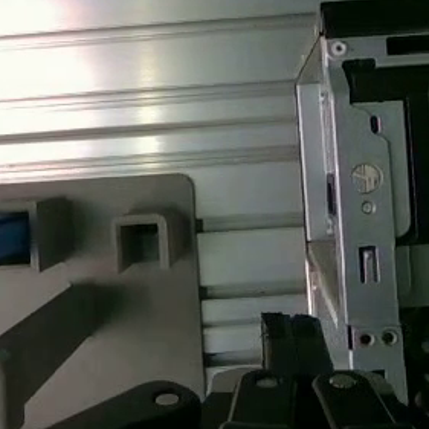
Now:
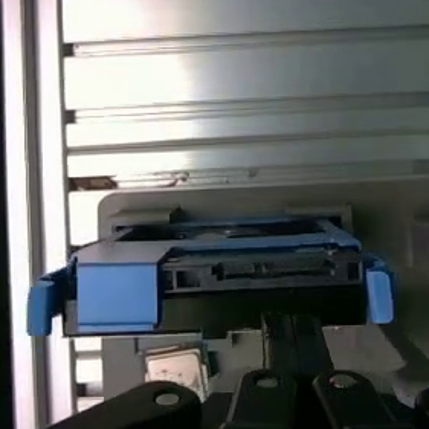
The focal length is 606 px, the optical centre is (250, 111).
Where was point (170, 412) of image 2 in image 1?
on the gripper
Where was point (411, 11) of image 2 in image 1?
[136, 12]
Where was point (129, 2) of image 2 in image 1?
out of view
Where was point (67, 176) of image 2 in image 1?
out of view
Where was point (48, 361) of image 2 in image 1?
out of view
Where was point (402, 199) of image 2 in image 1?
[121, 194]
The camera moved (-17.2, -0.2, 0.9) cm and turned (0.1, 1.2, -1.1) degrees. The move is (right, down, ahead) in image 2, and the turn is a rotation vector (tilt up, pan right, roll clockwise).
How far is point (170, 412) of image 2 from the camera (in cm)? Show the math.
Same point in image 1: it moves with the camera, so can't triangulate
Depth by eye: about 9.9 cm
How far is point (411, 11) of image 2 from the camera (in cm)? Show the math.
Same point in image 1: (136, 12)
Lens distortion: small
Corrected for the turn = (136, 12) rotated by (-0.1, -1.2, 1.1) degrees = (125, 10)
Disparity in x = 125 - 411 = -286 px
Pixels from centre = 125 - 250 = -125 px
Depth = (focal length * move right - pixels from centre * move ahead) / disparity = (606 * (-17.2) - (-125) * 0.9) / (-286) = (-10423.2 - (-112.5)) / (-286) = -10310.7 / (-286) = 36.1 cm
